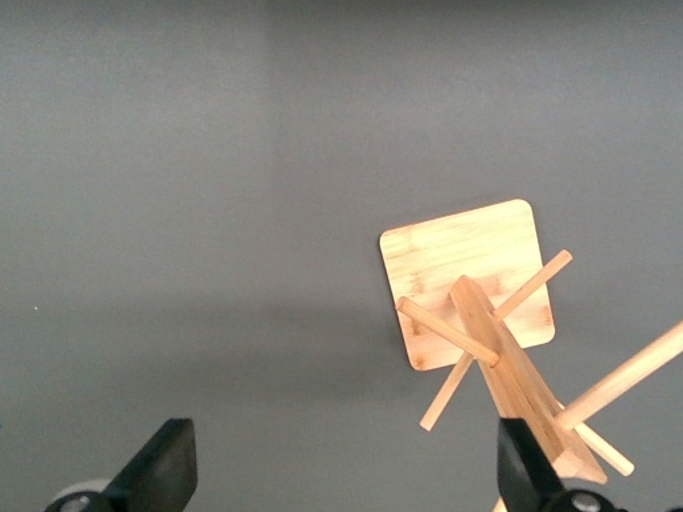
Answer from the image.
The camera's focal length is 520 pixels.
- How far from the camera would you say the surface at (548,482) is, in mm? Answer in a sentence.
- In this image, the depth of the surface at (548,482) is roughly 111 millimeters.
- depth from camera for the surface at (575,394)
(in mm) Answer in a sentence.
- The distance between the camera and the surface at (575,394) comes out to 567 millimeters.
- distance from camera to the surface at (59,240), in mm? Answer in a sentence.
- The camera sees the surface at (59,240) at a depth of 583 millimeters.
- Between the surface at (56,416) and the surface at (336,150), what's the distance, in mm? Answer in a sentence.
- The surface at (56,416) and the surface at (336,150) are 454 millimeters apart.
- At what distance from the camera does the surface at (336,150) appear, in mm? Answer in a sentence.
- The distance between the lens and the surface at (336,150) is 539 millimeters.
